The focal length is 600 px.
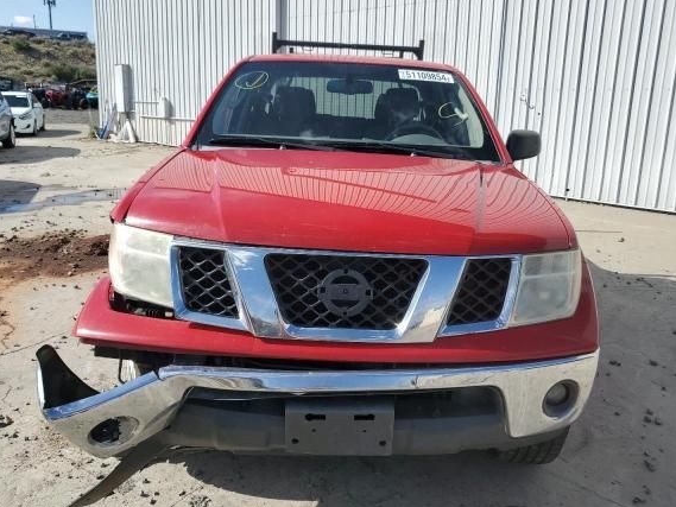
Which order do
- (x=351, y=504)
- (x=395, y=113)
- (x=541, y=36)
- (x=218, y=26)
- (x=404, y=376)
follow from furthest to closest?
(x=218, y=26) > (x=541, y=36) > (x=395, y=113) > (x=351, y=504) > (x=404, y=376)

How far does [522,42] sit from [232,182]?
26.4 feet

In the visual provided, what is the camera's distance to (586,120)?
8.70 metres

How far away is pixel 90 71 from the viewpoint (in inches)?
2030

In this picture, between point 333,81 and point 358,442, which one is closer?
point 358,442

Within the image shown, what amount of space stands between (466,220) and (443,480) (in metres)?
1.20

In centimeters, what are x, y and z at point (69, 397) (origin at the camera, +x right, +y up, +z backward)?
(-90, -48, -203)

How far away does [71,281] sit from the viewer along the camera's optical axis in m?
4.95

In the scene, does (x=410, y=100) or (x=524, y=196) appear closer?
(x=524, y=196)

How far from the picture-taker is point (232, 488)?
2.49 metres

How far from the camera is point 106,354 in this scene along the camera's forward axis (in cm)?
205

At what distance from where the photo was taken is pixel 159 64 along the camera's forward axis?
15954 millimetres

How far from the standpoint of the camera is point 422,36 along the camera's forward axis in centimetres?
1023

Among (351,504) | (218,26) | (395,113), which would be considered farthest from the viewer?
(218,26)

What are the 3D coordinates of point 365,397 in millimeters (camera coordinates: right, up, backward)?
(87, -458, -1928)

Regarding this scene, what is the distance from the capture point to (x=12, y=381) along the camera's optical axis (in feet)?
10.8

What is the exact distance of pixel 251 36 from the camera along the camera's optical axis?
13.5 m

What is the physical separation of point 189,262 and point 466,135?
192cm

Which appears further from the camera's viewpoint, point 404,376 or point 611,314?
point 611,314

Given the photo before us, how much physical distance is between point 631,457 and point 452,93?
2.19 m

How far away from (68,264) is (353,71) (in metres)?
3.29

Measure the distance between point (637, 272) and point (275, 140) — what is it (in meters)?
4.02

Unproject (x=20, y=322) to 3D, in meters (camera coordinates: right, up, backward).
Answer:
(-2.16, -0.47, -4.12)
